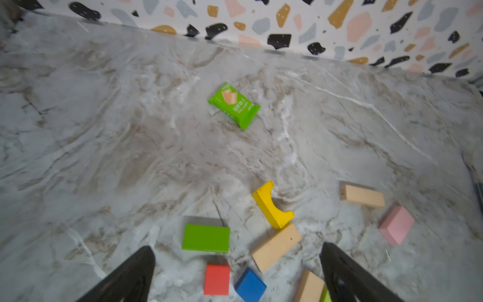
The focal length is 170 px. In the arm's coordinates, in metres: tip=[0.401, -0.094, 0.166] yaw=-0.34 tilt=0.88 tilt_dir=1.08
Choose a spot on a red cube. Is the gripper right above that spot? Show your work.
Red cube: at (217, 277)
Going straight down, the gripper lands at: (216, 244)
Gap right in the picture ≈ 0.003 m
Gap up in the picture ≈ -0.034 m
Picture right, in the arm's axes = (cos(yaw), sin(yaw)) = (cos(-0.34), sin(-0.34)) = (0.943, -0.333)
Picture up, in the arm's axes = (-sin(yaw), cos(yaw)) = (0.333, 0.943)
Move = gap right * picture right + gap up * picture up = 0.003 * (0.943, -0.333) + (-0.034) * (0.333, 0.943) = (-0.008, -0.033) m
Target = tip + move = (0.401, -0.094) + (-0.008, -0.033) = (0.393, -0.127) m
Distance to move = sqrt((-0.008)^2 + (-0.033)^2) = 0.034 m
Lined up (within 0.02 m)? 0.034 >= 0.02, so no
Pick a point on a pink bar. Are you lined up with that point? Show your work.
Pink bar: at (396, 225)
Going straight down, the gripper lands at: (216, 244)
Gap right in the picture ≈ 0.299 m
Gap up in the picture ≈ 0.023 m
Picture right, in the arm's axes = (cos(yaw), sin(yaw)) = (cos(-0.34), sin(-0.34)) = (0.943, -0.333)
Picture up, in the arm's axes = (-sin(yaw), cos(yaw)) = (0.333, 0.943)
Move = gap right * picture right + gap up * picture up = 0.299 * (0.943, -0.333) + 0.023 * (0.333, 0.943) = (0.290, -0.078) m
Target = tip + move = (0.401, -0.094) + (0.290, -0.078) = (0.691, -0.172) m
Distance to move = sqrt(0.290^2 + (-0.078)^2) = 0.300 m
Lined up (within 0.02 m)? 0.300 >= 0.02, so no
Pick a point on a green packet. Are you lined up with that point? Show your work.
Green packet: at (229, 100)
Going straight down, the gripper lands at: (216, 244)
Gap right in the picture ≈ 0.011 m
Gap up in the picture ≈ 0.219 m
Picture right, in the arm's axes = (cos(yaw), sin(yaw)) = (cos(-0.34), sin(-0.34)) = (0.943, -0.333)
Picture up, in the arm's axes = (-sin(yaw), cos(yaw)) = (0.333, 0.943)
Move = gap right * picture right + gap up * picture up = 0.011 * (0.943, -0.333) + 0.219 * (0.333, 0.943) = (0.083, 0.203) m
Target = tip + move = (0.401, -0.094) + (0.083, 0.203) = (0.484, 0.109) m
Distance to move = sqrt(0.083^2 + 0.203^2) = 0.219 m
Lined up (within 0.02 m)? 0.219 >= 0.02, so no
